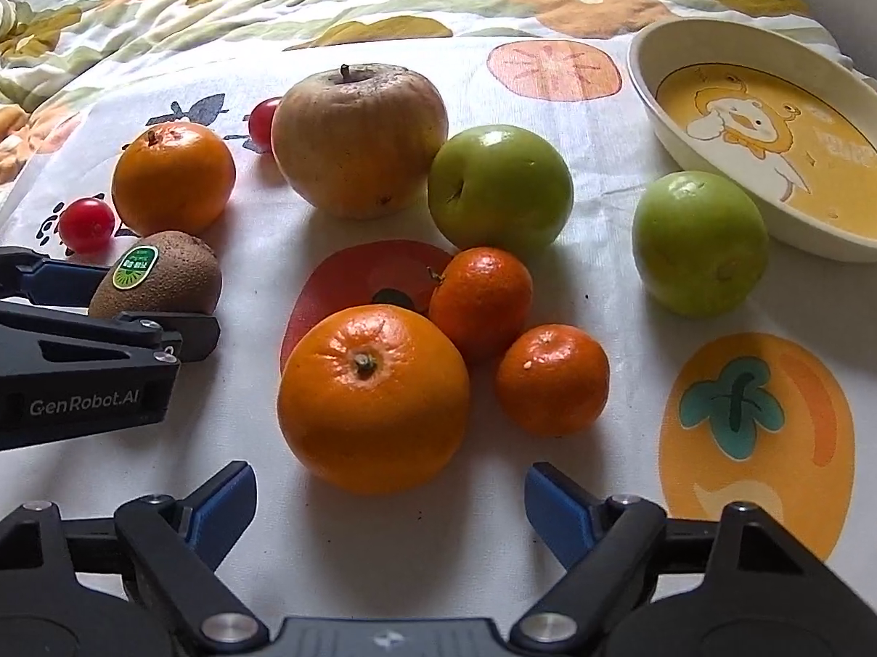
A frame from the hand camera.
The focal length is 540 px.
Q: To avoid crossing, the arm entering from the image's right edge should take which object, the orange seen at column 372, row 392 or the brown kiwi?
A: the orange
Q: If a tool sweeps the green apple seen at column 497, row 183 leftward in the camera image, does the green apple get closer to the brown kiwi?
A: yes
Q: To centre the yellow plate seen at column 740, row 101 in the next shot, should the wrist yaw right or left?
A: right
